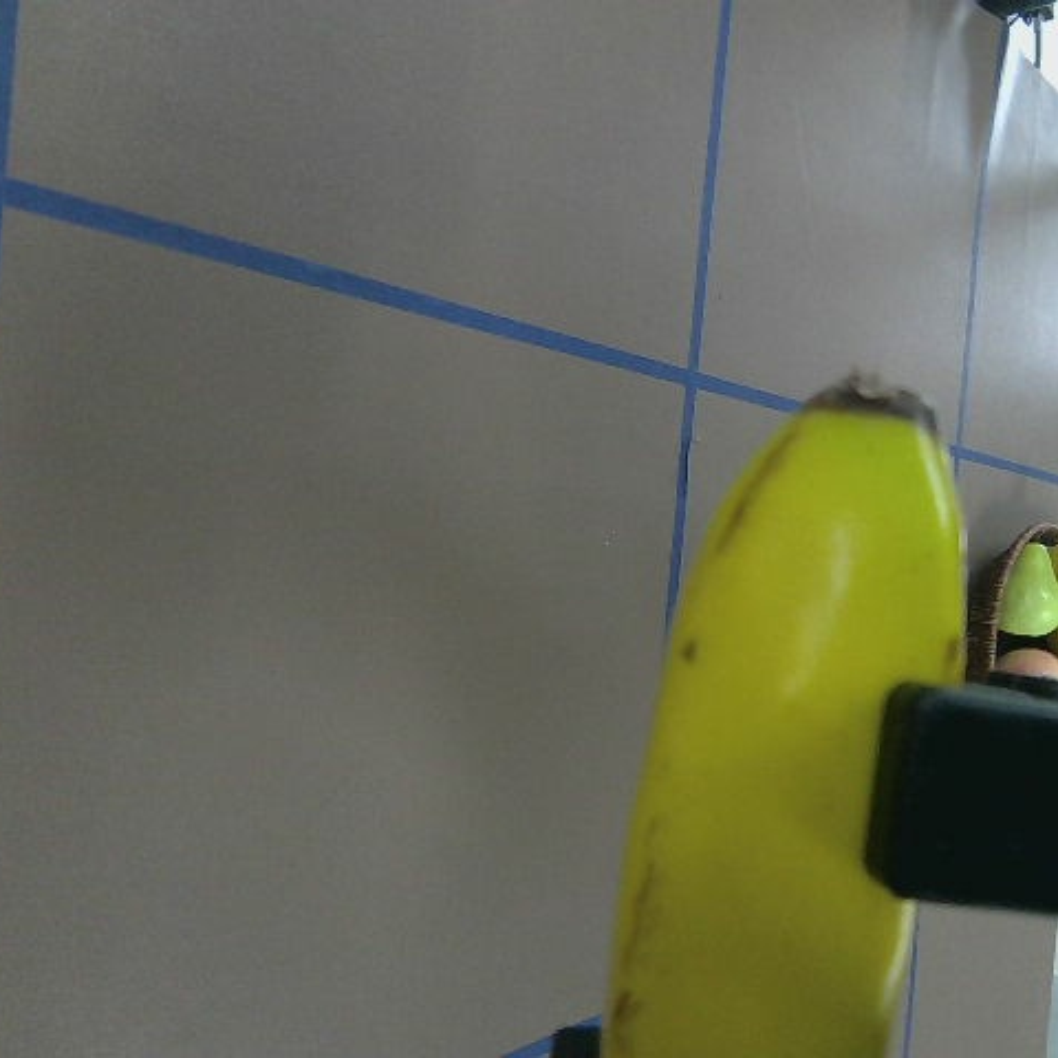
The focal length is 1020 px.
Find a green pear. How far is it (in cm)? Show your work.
Location: (1030, 611)
Edges: (1032, 543), (1032, 635)
Apparent span = 635 - 543 = 92 px
True span ≈ 8.8 cm
Distance = focal length * true span / apparent span = 1020 * 8.8 / 92 = 97.6 cm
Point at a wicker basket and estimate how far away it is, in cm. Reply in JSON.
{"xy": [986, 640], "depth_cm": 95.4}
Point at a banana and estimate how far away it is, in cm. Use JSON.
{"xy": [761, 942], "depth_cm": 11.7}
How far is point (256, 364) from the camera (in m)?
0.429
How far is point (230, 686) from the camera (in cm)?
43.0
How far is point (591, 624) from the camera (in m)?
0.593
